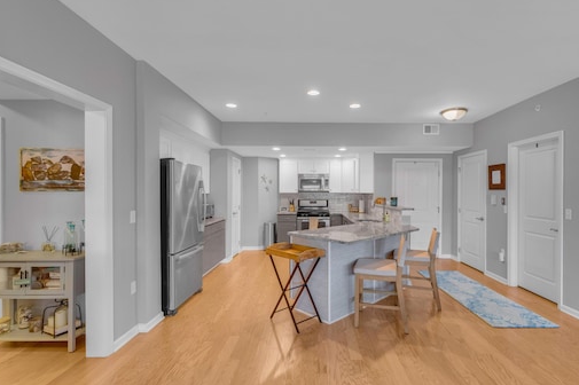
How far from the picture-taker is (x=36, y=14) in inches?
80.2

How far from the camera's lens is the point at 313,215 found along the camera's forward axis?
7.00m

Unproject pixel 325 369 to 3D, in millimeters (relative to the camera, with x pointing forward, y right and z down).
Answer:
(2385, 288, 1381)

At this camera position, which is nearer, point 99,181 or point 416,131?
point 99,181

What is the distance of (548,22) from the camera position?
2.11m

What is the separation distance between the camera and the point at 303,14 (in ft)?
7.14

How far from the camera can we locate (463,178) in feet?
18.6

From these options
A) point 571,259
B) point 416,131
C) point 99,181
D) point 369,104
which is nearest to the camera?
point 99,181

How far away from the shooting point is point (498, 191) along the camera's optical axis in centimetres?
454

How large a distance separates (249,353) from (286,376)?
0.48 m

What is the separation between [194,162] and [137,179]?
7.53 ft

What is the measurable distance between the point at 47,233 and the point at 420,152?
6.00 meters

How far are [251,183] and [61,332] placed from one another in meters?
4.58

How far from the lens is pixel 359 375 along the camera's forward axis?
2298mm

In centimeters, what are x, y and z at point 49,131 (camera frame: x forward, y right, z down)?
(327, -238, -62)

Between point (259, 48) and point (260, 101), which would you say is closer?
point (259, 48)

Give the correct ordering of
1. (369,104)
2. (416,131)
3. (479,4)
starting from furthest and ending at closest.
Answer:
1. (416,131)
2. (369,104)
3. (479,4)

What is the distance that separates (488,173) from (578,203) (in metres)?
1.72

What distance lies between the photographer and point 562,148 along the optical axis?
3.31 metres

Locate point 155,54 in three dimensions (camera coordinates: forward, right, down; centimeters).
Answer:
(296, -123, -129)

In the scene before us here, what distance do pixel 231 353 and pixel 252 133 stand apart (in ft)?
12.4

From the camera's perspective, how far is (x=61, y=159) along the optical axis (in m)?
3.23

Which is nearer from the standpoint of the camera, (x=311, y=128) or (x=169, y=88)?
(x=169, y=88)
